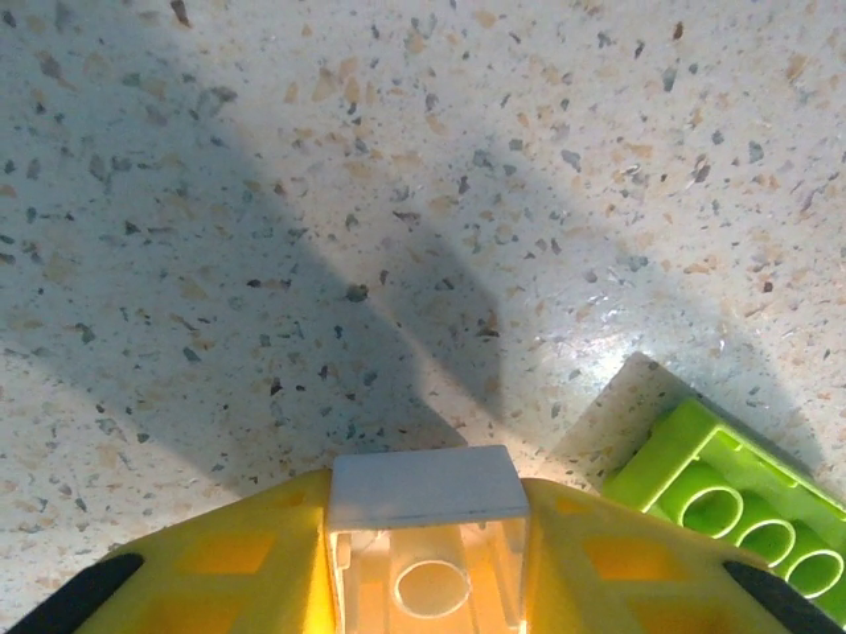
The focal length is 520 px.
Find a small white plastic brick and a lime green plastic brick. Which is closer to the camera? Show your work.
Small white plastic brick: at (427, 527), depth ≈ 7.7 cm
Lime green plastic brick: at (701, 476), depth ≈ 9.8 cm
Depths: 7.7 < 9.8
Answer: small white plastic brick
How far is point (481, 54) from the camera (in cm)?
7.8
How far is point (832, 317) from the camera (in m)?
0.100
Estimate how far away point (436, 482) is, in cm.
8.3
